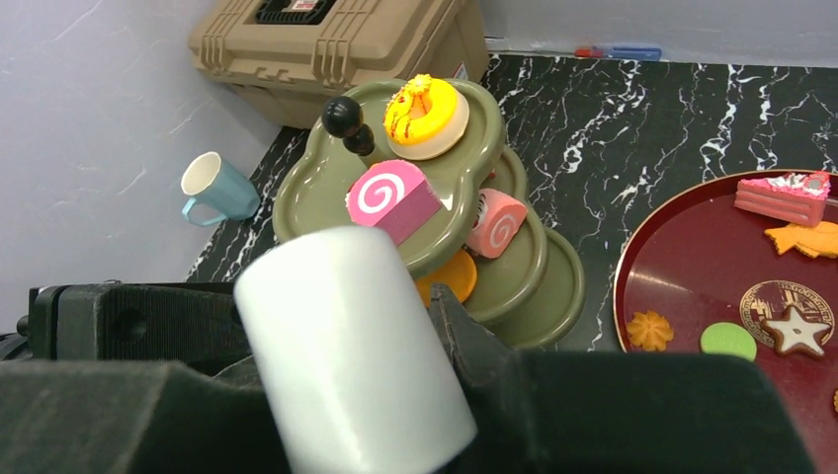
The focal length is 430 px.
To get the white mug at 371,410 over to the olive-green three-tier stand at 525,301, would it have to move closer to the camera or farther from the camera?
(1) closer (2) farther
2
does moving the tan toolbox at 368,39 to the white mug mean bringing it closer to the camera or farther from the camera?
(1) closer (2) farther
1
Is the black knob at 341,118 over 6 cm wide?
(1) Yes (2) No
2
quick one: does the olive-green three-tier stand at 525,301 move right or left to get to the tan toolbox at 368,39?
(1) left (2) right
1
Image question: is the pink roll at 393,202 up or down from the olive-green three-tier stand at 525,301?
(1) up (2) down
1
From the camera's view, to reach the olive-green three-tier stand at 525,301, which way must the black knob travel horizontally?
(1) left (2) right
2
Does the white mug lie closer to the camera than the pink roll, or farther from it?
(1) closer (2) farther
1
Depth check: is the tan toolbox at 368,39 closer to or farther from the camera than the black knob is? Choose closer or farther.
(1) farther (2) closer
1
